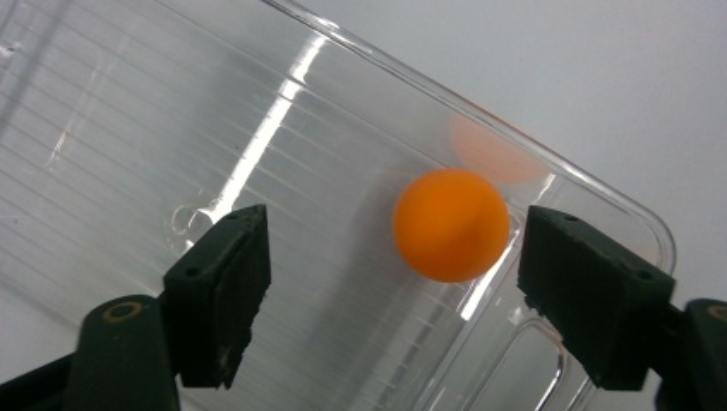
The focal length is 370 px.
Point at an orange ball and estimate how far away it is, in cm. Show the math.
Pixel: (450, 225)
Edge pixels: (393, 226), (510, 226)
Span in pixels = 510 - 393 = 117 px
Physical span ≈ 4.0 cm
Depth = focal length · physical span / span in pixels = 370 · 4.0 / 117 = 12.6 cm
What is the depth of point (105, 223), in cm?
17.4
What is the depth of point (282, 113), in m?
0.165
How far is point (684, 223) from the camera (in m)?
0.157
